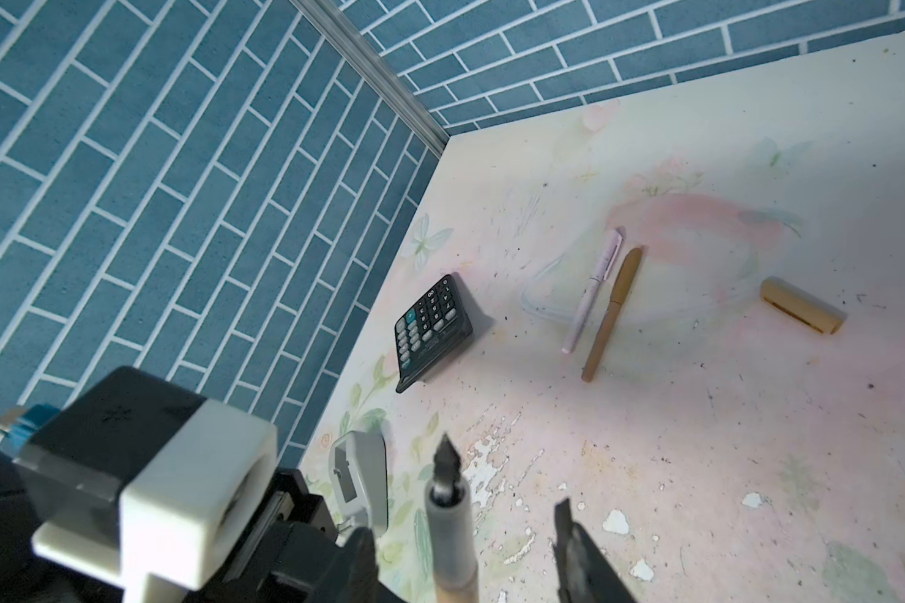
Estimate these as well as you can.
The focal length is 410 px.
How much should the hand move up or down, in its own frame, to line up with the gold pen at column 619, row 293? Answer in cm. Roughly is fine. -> down by 9 cm
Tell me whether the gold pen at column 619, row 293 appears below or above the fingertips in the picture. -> above
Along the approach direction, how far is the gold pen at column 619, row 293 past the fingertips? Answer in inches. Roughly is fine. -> 13 in
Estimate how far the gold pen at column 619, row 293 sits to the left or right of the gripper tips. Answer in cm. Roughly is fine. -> right by 17 cm
